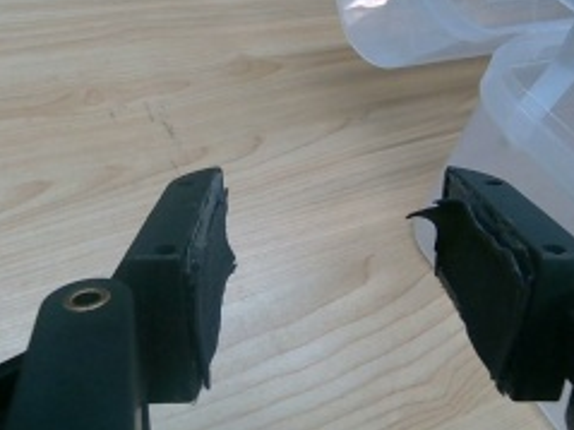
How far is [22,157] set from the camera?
0.264 metres

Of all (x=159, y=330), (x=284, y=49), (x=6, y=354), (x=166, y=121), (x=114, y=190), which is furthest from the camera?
(x=284, y=49)

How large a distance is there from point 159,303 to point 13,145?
0.750 ft

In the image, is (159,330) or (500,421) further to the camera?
(500,421)

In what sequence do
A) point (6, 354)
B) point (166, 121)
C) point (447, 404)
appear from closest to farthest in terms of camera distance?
1. point (6, 354)
2. point (447, 404)
3. point (166, 121)

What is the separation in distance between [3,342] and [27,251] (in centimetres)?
4.3

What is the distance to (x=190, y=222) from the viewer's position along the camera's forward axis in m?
0.089

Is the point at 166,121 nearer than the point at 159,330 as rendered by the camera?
No

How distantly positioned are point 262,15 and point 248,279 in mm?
233

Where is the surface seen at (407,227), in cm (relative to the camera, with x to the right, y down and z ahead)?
(6.5, 0.7, 28.2)

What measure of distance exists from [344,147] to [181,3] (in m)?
0.172

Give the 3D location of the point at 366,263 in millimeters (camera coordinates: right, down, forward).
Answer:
(40, 24, 262)

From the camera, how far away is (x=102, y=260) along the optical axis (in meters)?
0.235

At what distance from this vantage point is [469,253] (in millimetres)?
98

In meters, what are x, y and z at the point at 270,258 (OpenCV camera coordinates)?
(-0.008, 0.021, 0.253)

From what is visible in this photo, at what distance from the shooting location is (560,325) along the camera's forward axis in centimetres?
8.0

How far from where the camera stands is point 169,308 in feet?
0.260

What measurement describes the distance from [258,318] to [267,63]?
0.193 meters

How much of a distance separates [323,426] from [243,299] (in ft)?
0.212

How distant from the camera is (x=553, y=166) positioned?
18.7cm

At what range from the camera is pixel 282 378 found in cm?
21.5

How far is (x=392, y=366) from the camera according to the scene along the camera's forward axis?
0.228 meters

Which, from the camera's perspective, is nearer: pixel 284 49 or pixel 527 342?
pixel 527 342
